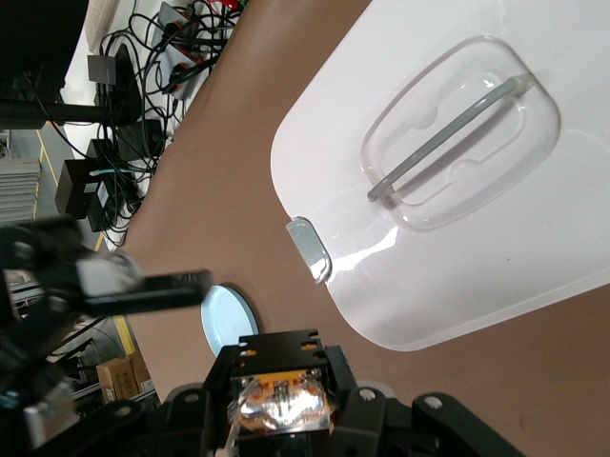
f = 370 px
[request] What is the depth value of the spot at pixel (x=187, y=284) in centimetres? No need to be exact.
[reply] 21 cm
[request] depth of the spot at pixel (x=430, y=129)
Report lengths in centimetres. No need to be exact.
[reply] 26 cm
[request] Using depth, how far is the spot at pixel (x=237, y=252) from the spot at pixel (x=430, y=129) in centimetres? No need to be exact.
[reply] 51 cm
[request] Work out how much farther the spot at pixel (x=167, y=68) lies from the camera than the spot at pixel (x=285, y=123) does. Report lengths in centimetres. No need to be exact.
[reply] 36 cm
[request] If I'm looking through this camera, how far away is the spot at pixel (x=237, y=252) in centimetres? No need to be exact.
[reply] 70 cm
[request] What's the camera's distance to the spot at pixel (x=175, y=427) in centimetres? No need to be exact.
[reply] 10 cm
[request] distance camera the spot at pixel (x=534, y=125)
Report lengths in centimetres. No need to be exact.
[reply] 21 cm
